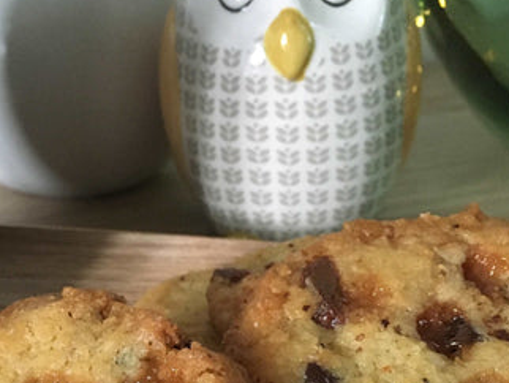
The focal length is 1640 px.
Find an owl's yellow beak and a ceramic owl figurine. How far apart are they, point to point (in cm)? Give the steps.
Owl's yellow beak: pixel (290, 43), depth ~ 42.4 cm
Ceramic owl figurine: pixel (288, 56), depth ~ 42.5 cm
Offset in the image plane ~ 0.3 cm
Depth offset = 42.5 - 42.4 = 0.1 cm
Straight-line distance = sqrt(offset in the image plane**2 + depth offset**2) = sqrt(0.3**2 + 0.1**2) = 0.3 cm
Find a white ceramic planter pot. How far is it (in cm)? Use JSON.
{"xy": [54, 75], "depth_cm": 46.8}
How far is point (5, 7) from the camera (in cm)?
46.1
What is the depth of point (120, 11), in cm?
46.5
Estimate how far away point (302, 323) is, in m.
0.37
